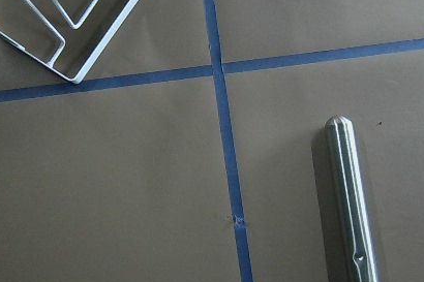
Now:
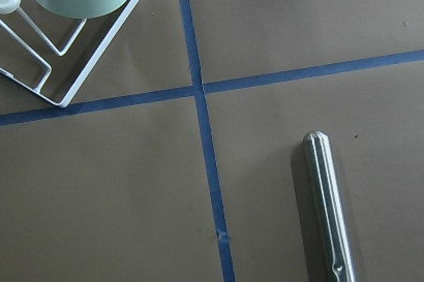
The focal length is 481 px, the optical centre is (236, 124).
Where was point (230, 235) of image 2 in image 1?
[247, 221]
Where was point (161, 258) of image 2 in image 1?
[175, 243]
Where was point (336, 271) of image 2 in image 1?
[357, 261]
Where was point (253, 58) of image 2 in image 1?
[276, 38]
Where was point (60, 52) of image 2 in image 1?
[75, 24]
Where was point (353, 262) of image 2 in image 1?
[374, 253]
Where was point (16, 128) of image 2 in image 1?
[26, 103]
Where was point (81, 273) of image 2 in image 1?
[92, 255]
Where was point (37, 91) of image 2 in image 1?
[50, 65]
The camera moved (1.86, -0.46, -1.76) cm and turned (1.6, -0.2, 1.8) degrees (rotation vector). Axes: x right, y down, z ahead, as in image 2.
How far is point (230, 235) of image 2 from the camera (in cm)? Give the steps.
Same point in image 1: (247, 221)
Lens distortion: small
Without the rotation = (247, 221) rotated by (-1.6, 0.2, -1.8) degrees = (252, 235)
Shift in x = 252 - 230 = 22 px
Pixels from centre = 252 - 236 = 16 px
Depth = (focal length * move right - pixels from centre * move ahead) / shift = (481 * 1.86 - 16 * (-1.76)) / 22 = (894.66 - (-28.16)) / 22 = 922.82 / 22 = 41.9 cm
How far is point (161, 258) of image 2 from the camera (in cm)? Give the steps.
Same point in image 1: (175, 243)
Lens distortion: small
Without the rotation = (175, 243) rotated by (-1.6, 0.2, -1.8) degrees = (180, 259)
Shift in x = 180 - 161 = 19 px
Pixels from centre = 180 - 236 = -56 px
Depth = (focal length * move right - pixels from centre * move ahead) / shift = (481 * 1.86 - (-56) * (-1.76)) / 19 = (894.66 - 98.56) / 19 = 796.1 / 19 = 41.9 cm
